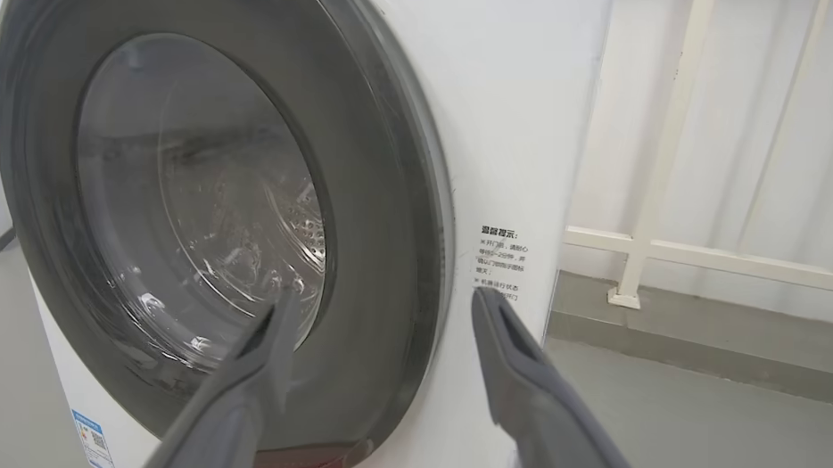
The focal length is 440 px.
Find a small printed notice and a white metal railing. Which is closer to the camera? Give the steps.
Small printed notice: pixel (500, 258), depth ≈ 28.2 cm
White metal railing: pixel (639, 245), depth ≈ 108.1 cm
Compare the depths: 28.2 < 108.1
Answer: small printed notice
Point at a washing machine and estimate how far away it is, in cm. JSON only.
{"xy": [290, 80], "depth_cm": 27.3}
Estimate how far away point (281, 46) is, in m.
0.265
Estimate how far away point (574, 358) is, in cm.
102.3
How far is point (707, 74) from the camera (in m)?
1.002
